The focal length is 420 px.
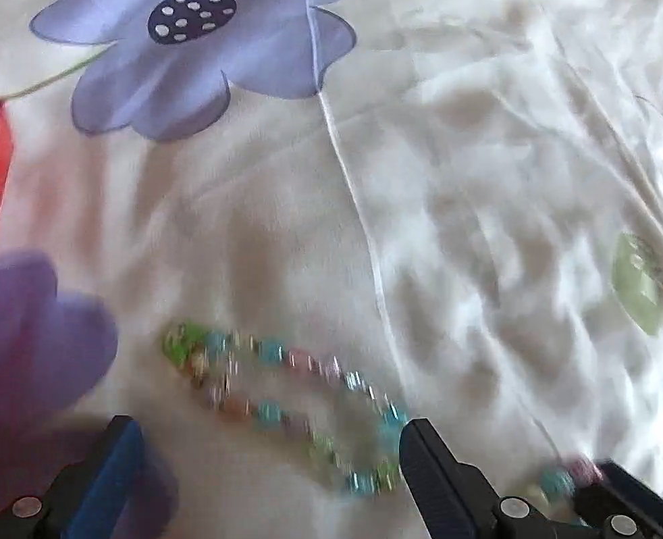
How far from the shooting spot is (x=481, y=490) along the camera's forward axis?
8.0 centimetres

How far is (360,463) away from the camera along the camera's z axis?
0.120 metres

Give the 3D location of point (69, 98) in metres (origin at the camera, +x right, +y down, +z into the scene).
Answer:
(-0.112, -0.080, 0.148)

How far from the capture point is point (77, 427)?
0.097 m

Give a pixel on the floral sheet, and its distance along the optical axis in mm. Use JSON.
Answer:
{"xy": [426, 174], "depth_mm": 182}

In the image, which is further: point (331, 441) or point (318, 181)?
point (318, 181)

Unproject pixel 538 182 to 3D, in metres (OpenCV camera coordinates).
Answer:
(0.113, -0.049, 0.203)

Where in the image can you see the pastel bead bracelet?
[284,404]

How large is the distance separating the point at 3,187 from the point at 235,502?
138 millimetres

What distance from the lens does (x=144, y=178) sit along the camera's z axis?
5.76 inches

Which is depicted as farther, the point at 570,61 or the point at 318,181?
the point at 570,61

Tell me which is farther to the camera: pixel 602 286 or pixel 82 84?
pixel 602 286

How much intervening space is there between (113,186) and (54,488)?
0.372 ft

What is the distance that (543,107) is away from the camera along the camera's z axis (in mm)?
234

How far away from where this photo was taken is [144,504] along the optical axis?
0.094m

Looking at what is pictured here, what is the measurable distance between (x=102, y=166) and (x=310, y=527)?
15.0 centimetres

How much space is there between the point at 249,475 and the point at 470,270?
0.117m

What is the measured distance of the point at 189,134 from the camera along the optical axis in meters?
0.157

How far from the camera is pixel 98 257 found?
12.9cm
